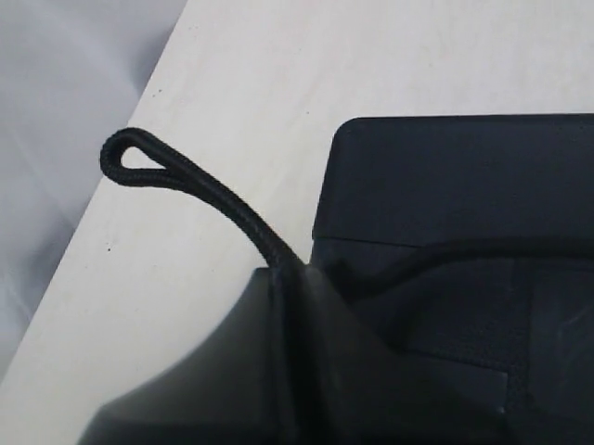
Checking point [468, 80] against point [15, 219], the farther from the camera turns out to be point [15, 219].
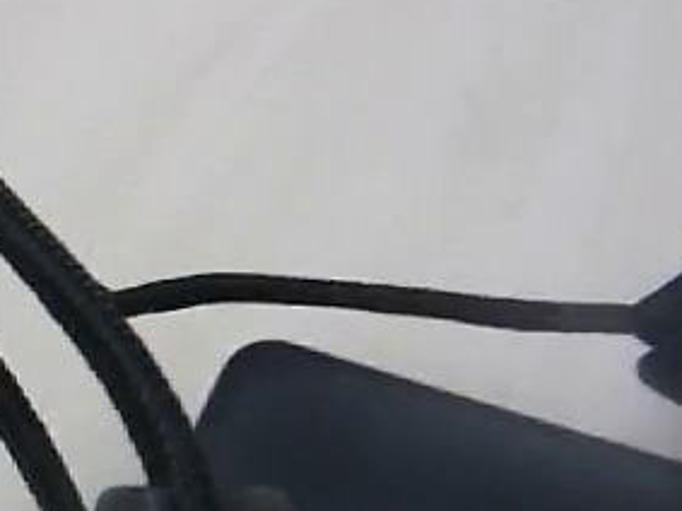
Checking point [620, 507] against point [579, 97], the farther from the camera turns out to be point [579, 97].
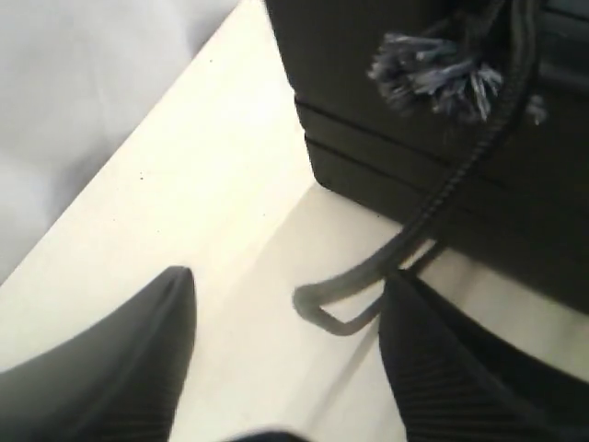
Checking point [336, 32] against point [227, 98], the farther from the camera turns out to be point [227, 98].
